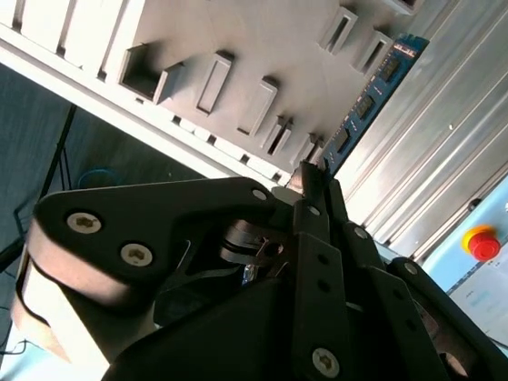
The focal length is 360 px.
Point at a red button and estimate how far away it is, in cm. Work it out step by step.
Pixel: (483, 245)
Edges: (476, 234), (492, 258)
Span in the image = √((492 − 476)² + (258 − 234)²) = 29 px
True span ≈ 2.9 cm
Distance = focal length × true span ÷ span in the image = 360 × 2.9 ÷ 29 = 36.0 cm
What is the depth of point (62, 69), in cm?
34.3
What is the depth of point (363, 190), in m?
0.400
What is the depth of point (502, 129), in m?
0.362
